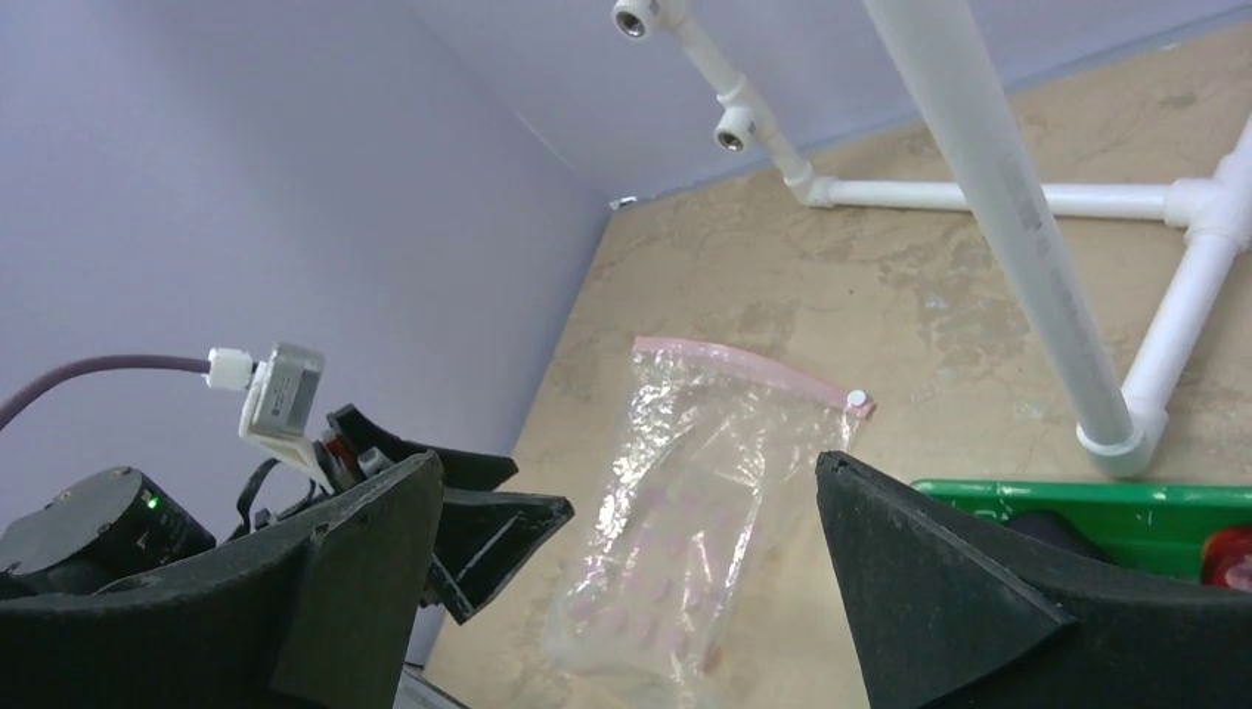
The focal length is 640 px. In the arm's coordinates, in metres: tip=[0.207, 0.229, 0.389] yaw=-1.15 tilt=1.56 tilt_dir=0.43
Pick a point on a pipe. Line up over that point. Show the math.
Pipe: pixel (927, 30)
Where the gripper would land: below the image
Error right in the image ≈ 0.104 m
Error up in the image ≈ 0.128 m
Image right, in the arm's axes = (cos(yaw), sin(yaw)) = (cos(-1.15), sin(-1.15)) = (0.408, -0.913)
Image up, in the arm's axes = (-sin(yaw), cos(yaw)) = (0.913, 0.408)
Move = error right × image right + error up × image up = 0.104 × (0.408, -0.913) + 0.128 × (0.913, 0.408) = (0.159, -0.043) m
New position = tip + move = (0.207, 0.229) + (0.159, -0.043) = (0.366, 0.186) m
Distance to move = √(0.159² + (-0.043)²) = 0.165 m
Lined up to begin with (within 0.02 m)? 0.165 ≥ 0.02, so no
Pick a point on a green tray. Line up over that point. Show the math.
Green tray: pixel (1149, 523)
Where the gripper would land: below the image
Error right in the image ≈ 0.096 m
Error up in the image ≈ 0.091 m
Image right, in the arm's axes = (cos(yaw), sin(yaw)) = (cos(-1.15), sin(-1.15)) = (0.408, -0.913)
Image up, in the arm's axes = (-sin(yaw), cos(yaw)) = (0.913, 0.408)
Move = error right × image right + error up × image up = 0.096 × (0.408, -0.913) + 0.091 × (0.913, 0.408) = (0.122, -0.051) m
New position = tip + move = (0.207, 0.229) + (0.122, -0.051) = (0.329, 0.178) m
Distance to move = √(0.122² + (-0.051)²) = 0.132 m
Lined up to begin with (within 0.02 m)? 0.132 ≥ 0.02, so no
